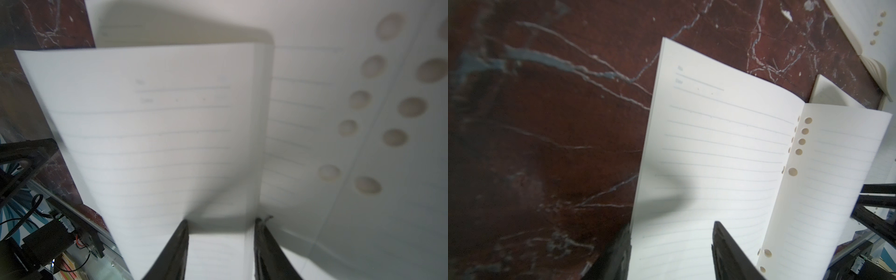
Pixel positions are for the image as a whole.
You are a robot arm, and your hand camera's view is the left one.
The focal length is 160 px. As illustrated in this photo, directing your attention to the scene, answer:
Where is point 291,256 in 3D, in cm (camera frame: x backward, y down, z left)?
(-9.1, 6.4, -4.1)

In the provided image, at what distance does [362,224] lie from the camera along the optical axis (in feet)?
0.216

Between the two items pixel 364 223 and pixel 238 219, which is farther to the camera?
pixel 238 219

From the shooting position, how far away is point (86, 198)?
246 mm

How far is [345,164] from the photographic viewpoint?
61 mm

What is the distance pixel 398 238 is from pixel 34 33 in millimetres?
273

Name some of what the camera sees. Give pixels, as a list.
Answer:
- lifted page (150, 126)

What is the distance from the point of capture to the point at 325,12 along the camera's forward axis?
0.158 feet

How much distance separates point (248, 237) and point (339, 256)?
4.7 cm

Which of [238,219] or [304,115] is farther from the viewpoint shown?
[238,219]

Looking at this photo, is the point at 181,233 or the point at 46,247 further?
the point at 46,247

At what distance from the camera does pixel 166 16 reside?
0.066 m

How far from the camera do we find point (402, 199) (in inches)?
2.22

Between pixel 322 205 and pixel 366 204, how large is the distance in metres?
0.015

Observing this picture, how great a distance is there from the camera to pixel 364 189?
0.061 m

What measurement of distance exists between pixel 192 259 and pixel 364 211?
0.125m

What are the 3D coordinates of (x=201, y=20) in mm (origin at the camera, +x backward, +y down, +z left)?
(-61, -42, 7)

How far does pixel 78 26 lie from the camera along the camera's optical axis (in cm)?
10.6
